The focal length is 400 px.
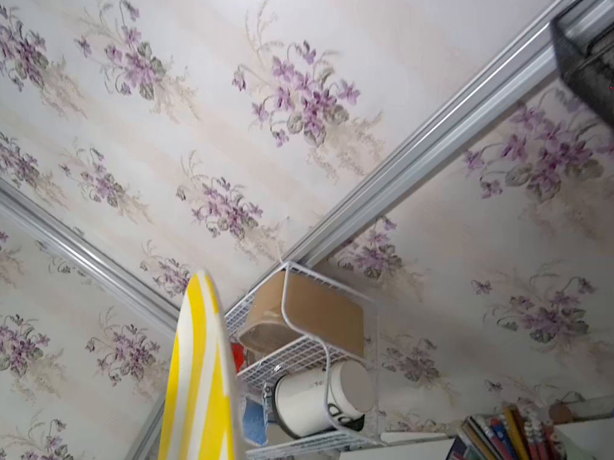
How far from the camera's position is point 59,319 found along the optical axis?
2.240 feet

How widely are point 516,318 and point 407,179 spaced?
0.255 m

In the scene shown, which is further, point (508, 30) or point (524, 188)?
point (524, 188)

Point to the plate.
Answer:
(199,409)

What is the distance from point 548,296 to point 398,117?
26.9 cm

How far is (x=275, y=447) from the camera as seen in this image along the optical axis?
56.3 centimetres

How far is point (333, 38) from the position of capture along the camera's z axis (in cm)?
41.6

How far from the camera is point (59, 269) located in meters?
0.719

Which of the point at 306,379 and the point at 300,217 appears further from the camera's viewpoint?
the point at 300,217

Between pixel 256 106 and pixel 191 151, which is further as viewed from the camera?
pixel 191 151

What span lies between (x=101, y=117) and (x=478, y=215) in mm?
501

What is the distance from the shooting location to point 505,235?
49.6cm

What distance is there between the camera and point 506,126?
1.419ft

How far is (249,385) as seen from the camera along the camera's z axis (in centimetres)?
64.2

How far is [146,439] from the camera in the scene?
2.166 feet

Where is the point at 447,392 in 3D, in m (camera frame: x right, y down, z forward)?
(0.220, 0.247, 0.682)

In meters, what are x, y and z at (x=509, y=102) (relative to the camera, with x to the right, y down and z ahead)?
(0.157, -0.093, 0.369)

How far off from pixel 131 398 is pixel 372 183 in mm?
584
